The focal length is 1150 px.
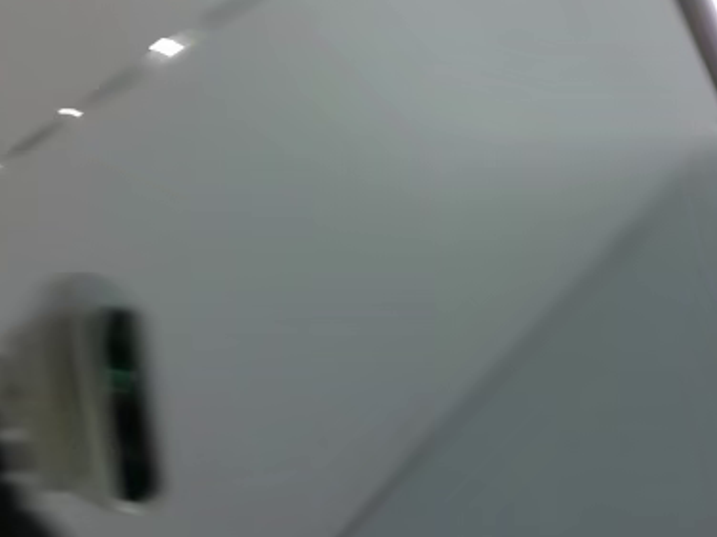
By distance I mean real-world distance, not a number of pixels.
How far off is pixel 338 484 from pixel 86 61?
0.396 meters

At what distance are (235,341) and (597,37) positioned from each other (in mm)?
471

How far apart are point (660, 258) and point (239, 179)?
1.357 ft

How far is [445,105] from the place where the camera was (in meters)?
1.004

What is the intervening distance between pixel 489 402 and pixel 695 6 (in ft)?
1.578

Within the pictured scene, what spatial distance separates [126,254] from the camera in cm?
86.0

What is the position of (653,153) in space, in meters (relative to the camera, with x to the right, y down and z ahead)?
(0.298, -0.117, 1.149)

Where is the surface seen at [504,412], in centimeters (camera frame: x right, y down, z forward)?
(12.6, 12.5, 99.7)

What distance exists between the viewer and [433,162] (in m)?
1.002

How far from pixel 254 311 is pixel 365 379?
12.2cm

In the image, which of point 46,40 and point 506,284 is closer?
point 46,40

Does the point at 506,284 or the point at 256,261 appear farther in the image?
the point at 506,284

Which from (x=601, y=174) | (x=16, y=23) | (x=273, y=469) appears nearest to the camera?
(x=16, y=23)

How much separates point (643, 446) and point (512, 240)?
0.879 feet

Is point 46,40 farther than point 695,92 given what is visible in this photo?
No

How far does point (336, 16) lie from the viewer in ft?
3.092

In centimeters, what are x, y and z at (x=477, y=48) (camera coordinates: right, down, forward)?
(10.6, -19.7, 102.0)

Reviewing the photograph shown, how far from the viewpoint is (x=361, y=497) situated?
0.986 meters

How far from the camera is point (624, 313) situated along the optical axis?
40.18 inches

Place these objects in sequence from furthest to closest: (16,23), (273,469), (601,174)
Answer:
1. (601,174)
2. (273,469)
3. (16,23)

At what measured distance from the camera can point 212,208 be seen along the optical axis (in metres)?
0.894

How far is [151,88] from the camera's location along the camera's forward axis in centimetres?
86.6

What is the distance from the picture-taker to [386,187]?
0.976 m
